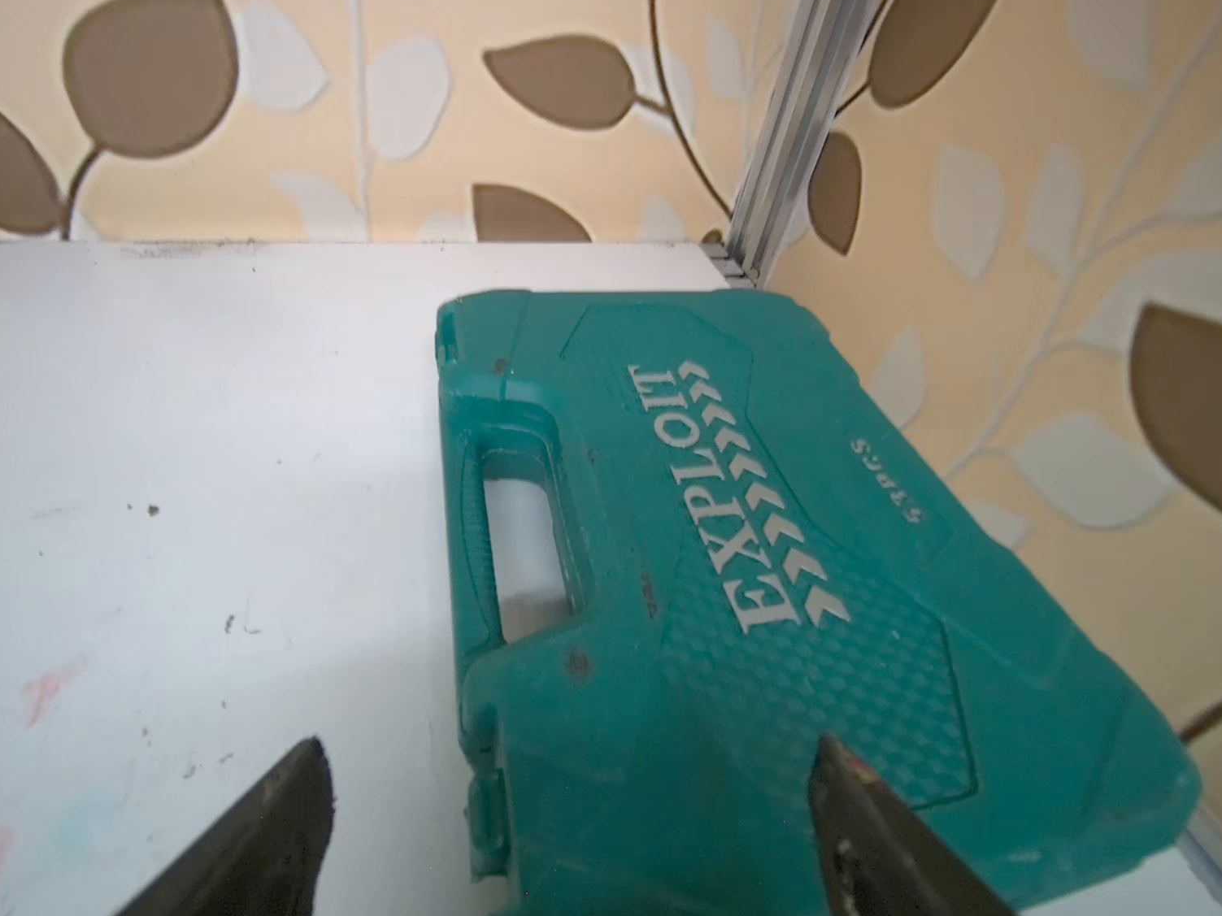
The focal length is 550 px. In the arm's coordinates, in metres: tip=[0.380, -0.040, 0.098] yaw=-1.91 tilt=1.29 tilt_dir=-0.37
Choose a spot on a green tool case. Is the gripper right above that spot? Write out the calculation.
Green tool case: pixel (745, 577)
Where the gripper would land: (550, 837)
Offset right in the image: about 0.060 m
Offset up in the image: about 0.069 m
Image right, in the arm's axes = (cos(yaw), sin(yaw)) = (cos(-1.91), sin(-1.91)) = (-0.333, -0.943)
Image up, in the arm's axes = (-sin(yaw), cos(yaw)) = (0.943, -0.333)
Move = offset right * image right + offset up * image up = 0.060 * (-0.333, -0.943) + 0.069 * (0.943, -0.333) = (0.045, -0.080) m
New position = tip + move = (0.380, -0.040) + (0.045, -0.080) = (0.425, -0.120) m
Distance to move = sqrt(0.045^2 + (-0.080)^2) = 0.092 m
Lined up (within 0.02 m)? 0.092 >= 0.02, so no
